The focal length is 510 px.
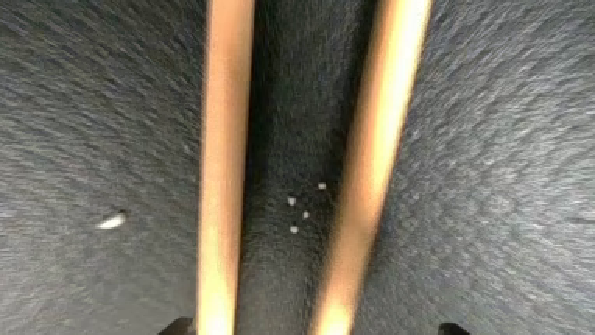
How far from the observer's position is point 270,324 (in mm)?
119

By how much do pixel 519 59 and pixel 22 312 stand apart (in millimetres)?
123

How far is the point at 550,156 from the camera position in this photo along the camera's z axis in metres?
0.095

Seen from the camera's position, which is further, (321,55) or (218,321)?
(218,321)

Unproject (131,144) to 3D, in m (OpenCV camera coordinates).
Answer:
(-0.032, -0.005, 0.100)

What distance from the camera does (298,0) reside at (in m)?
0.085

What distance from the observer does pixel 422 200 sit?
10.1 centimetres

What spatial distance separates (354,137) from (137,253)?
0.055 metres

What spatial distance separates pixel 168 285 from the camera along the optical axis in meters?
0.116

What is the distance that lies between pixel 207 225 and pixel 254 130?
2.2cm

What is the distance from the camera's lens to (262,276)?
4.44 inches

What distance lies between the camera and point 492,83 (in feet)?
0.293

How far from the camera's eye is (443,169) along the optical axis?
9.8 cm

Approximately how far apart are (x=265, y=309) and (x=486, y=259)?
51mm

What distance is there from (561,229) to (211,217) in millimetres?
71

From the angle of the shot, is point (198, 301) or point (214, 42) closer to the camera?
point (214, 42)

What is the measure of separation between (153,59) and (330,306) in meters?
0.062

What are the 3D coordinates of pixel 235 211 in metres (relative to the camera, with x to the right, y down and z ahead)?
(-0.012, 0.009, 0.101)

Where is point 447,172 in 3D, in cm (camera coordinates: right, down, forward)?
(2.9, 0.1, 9.8)

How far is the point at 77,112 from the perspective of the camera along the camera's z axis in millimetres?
98
